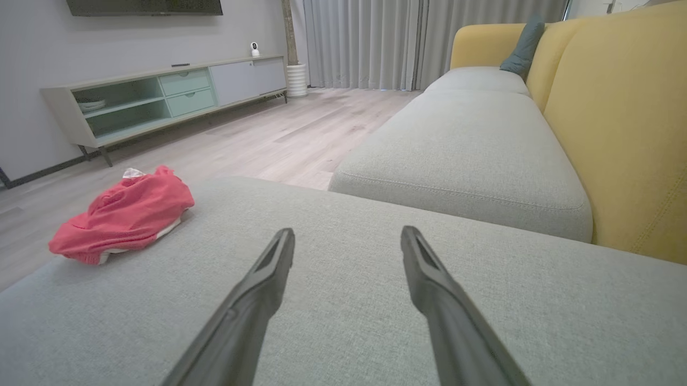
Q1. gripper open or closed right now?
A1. The gripper is open.

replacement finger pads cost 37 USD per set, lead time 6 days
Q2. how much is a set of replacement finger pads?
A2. A set costs 37 USD.

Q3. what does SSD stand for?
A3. Solid-state drive

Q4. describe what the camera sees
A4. Two gripper fingers reach over a grey cushioned surface with a crumpled red fabric item on it, with a yellow-backed sofa, a low cabinet and grey curtains beyond.

Q5. How much distance separates the camera from the garment seen at x=126, y=215?
A5. Around 1.2 feet

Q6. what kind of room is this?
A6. It looks like a living room.

